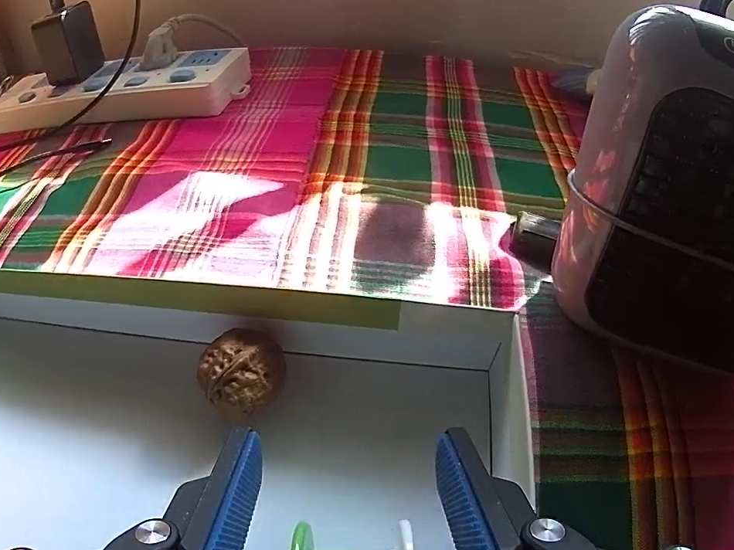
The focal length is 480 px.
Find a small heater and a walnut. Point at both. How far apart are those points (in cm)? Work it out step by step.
Small heater: pixel (727, 180), depth ~ 10.1 cm
Walnut: pixel (242, 368), depth ~ 14.6 cm
Gap in the image plane ~ 15.5 cm
Depth gap = 14.6 - 10.1 = 4.5 cm
Straight-line distance = sqrt(gap in the image plane**2 + depth gap**2) = sqrt(15.5**2 + 4.5**2) = 16.1 cm
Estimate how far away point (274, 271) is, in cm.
20.3
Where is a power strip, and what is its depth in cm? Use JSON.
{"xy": [199, 83], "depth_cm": 28.1}
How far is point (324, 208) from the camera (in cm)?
22.8
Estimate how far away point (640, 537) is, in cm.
12.8
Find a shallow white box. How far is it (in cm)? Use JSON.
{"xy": [40, 414], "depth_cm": 15.9}
